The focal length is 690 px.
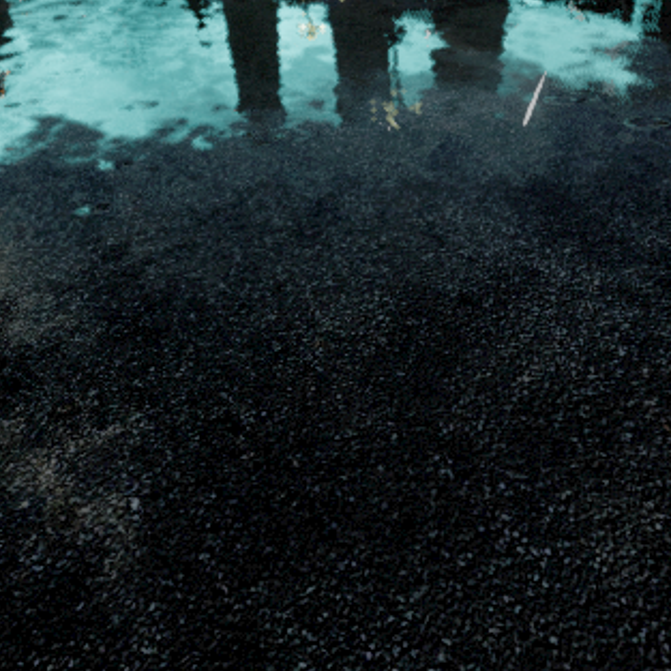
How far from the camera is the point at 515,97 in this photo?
312 cm

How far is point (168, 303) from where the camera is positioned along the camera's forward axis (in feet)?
5.66

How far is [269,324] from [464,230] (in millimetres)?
691

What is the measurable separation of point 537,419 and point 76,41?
18.3 feet

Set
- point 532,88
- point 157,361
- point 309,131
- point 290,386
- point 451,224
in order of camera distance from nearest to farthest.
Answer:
point 290,386 < point 157,361 < point 451,224 < point 309,131 < point 532,88

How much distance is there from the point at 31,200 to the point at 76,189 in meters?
0.16

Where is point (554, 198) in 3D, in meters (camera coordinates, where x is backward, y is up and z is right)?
(-2.10, 0.43, 0.68)

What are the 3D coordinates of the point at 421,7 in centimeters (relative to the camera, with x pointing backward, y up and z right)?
(-581, 287, 75)

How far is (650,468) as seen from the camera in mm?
1138

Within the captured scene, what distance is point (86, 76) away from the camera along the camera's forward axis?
14.0 feet

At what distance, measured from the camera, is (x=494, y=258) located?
1799 millimetres

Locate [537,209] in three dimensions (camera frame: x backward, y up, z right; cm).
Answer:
(-204, 39, 61)

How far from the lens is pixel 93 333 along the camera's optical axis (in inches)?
64.2

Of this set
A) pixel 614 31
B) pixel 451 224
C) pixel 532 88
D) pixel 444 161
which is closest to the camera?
pixel 451 224

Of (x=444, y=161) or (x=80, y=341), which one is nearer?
(x=80, y=341)

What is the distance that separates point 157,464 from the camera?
4.06ft

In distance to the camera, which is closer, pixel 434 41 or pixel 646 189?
pixel 646 189

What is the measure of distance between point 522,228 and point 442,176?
49 cm

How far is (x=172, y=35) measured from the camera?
17.9ft

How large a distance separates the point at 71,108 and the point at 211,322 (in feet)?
8.23

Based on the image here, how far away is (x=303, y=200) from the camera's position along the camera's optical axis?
7.34 ft

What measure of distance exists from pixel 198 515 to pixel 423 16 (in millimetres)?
5228

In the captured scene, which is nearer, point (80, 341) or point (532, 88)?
point (80, 341)
